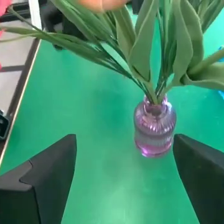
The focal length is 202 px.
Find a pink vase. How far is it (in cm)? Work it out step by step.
Location: (154, 127)
Edge pixels: (134, 127), (174, 127)
Apparent span = 174 - 134 = 40 px
Real span ~ 5.5 cm
Distance = focal length * real span / apparent span = 202 * 5.5 / 40 = 27.8 cm
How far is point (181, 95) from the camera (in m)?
0.402
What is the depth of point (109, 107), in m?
0.414
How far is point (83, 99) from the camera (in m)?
0.436
